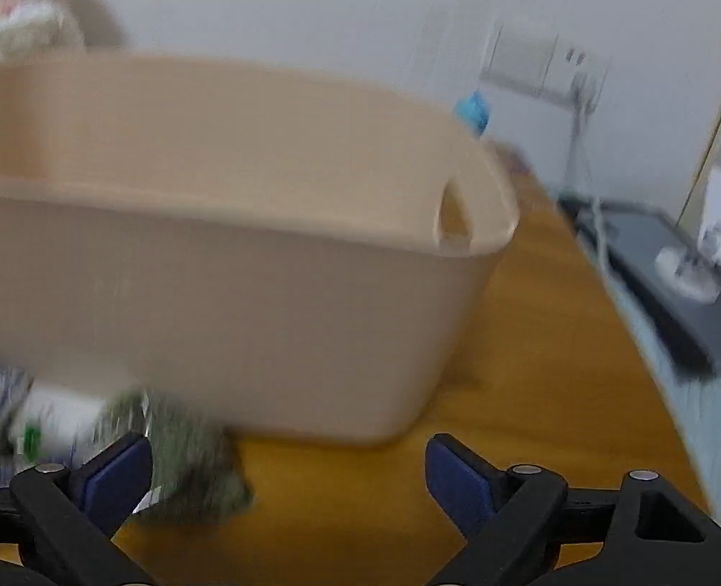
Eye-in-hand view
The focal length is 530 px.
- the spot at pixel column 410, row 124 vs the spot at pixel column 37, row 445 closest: The spot at pixel column 37, row 445.
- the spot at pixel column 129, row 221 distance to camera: 15cm.
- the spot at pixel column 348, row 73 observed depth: 65cm.
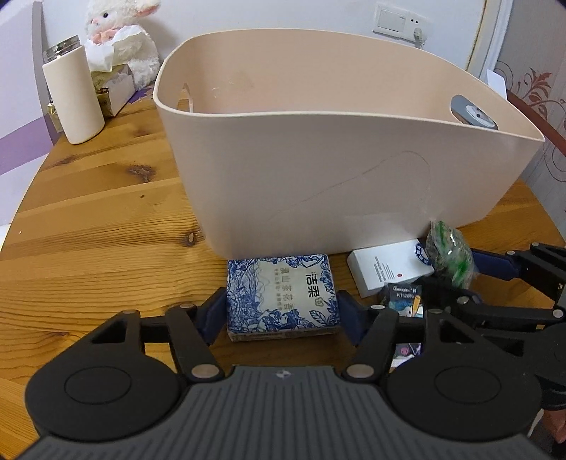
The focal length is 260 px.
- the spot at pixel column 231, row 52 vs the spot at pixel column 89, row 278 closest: The spot at pixel column 89, row 278.
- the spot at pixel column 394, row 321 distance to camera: 9cm.
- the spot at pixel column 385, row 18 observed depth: 46cm.
